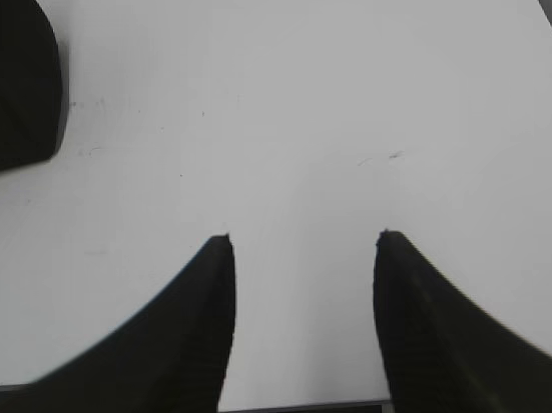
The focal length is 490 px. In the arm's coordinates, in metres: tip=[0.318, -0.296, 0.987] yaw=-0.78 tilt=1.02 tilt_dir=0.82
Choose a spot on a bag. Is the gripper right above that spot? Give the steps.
Bag: pixel (18, 80)
Where the gripper would land: (320, 409)
Offset right in the image ≈ -0.212 m
Offset up in the image ≈ 0.215 m
Image right, in the arm's axes = (cos(yaw), sin(yaw)) = (cos(-0.78), sin(-0.78)) = (0.711, -0.703)
Image up, in the arm's axes = (-sin(yaw), cos(yaw)) = (0.703, 0.711)
Move = offset right · image right + offset up · image up = -0.212 · (0.711, -0.703) + 0.215 · (0.703, 0.711) = (0.000, 0.302) m
Goal = tip + move = (0.318, -0.296) + (0.000, 0.302) = (0.318, 0.006) m
Length of the move = √(0.000² + 0.302²) = 0.302 m
Lined up (within 0.02 m)? 0.302 ≥ 0.02, so no
